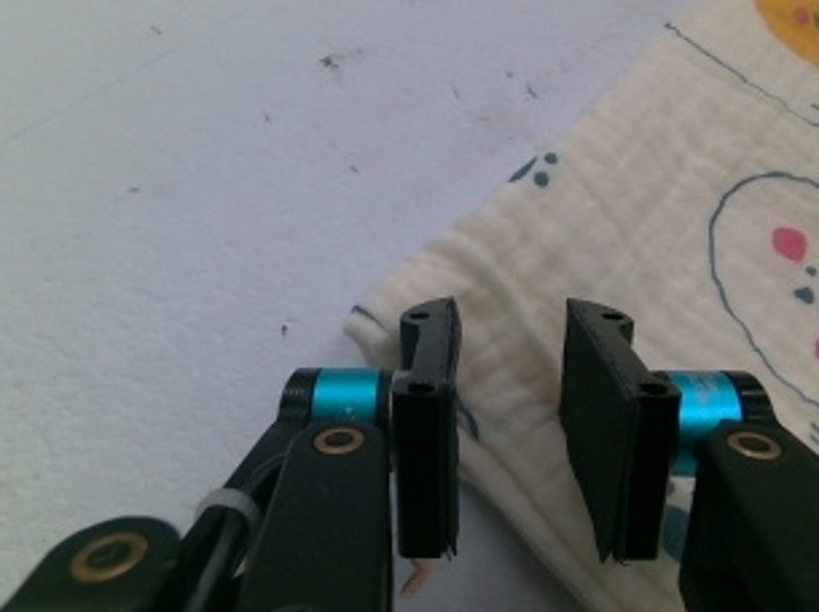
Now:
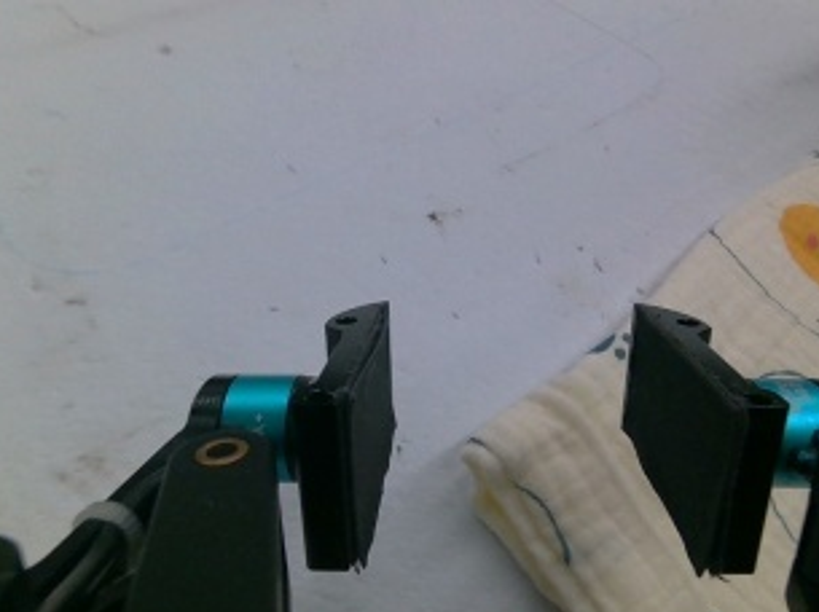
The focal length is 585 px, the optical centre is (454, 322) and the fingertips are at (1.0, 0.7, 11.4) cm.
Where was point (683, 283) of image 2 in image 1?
[627, 84]
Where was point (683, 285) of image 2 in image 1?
[627, 87]
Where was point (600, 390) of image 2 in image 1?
[514, 231]
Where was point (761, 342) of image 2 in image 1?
[737, 140]
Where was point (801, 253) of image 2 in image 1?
[787, 32]
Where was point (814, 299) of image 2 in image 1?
[807, 81]
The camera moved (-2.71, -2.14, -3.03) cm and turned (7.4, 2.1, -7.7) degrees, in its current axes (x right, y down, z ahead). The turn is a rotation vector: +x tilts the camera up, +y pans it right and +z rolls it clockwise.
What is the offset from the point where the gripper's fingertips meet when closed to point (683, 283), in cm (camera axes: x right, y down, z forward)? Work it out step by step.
Same point in image 1: (627, 84)
Lens distortion: small
Corrected for the turn = (627, 84) rotated by (-7.4, -2.1, 7.7) degrees = (621, 192)
Parallax in y = 192 - 283 = -91 px
Pixels from centre = 192 - 322 = -130 px
Depth = (focal length * move down - pixels from centre * move ahead) / parallax = (585 * (-2.14) - (-130) * (-3.03)) / (-91) = (-1251.9 - 393.9) / (-91) = -1645.8 / (-91) = 18.1 cm
Right of the camera = (x - centre x) * depth / focal length = (683 - 454) * 18.1 / 585 = 7.1 cm
Down from the camera = (y - centre y) * depth / focal length = (283 - 322) * 18.1 / 585 = -1.2 cm
From the fingertips = (right, down, depth) - fingertips = (7.1, -1.2, 18.1) - (1.0, 0.7, 11.4) = (6.1, -1.9, 6.7) cm
Is that point where the fingertips would close? no
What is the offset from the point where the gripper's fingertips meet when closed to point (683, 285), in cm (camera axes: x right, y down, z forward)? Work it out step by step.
Same point in image 1: (627, 87)
Lens distortion: small
Corrected for the turn = (627, 87) rotated by (-7.4, -2.1, 7.7) degrees = (621, 195)
Parallax in y = 195 - 285 = -90 px
Pixels from centre = 195 - 322 = -127 px
Depth = (focal length * move down - pixels from centre * move ahead) / parallax = (585 * (-2.14) - (-127) * (-3.03)) / (-90) = (-1251.9 - 384.81) / (-90) = -1636.71 / (-90) = 18.2 cm
Right of the camera = (x - centre x) * depth / focal length = (683 - 454) * 18.2 / 585 = 7.1 cm
Down from the camera = (y - centre y) * depth / focal length = (285 - 322) * 18.2 / 585 = -1.2 cm
From the fingertips = (right, down, depth) - fingertips = (7.1, -1.2, 18.2) - (1.0, 0.7, 11.4) = (6.1, -1.9, 6.8) cm
Is that point where the fingertips would close? no
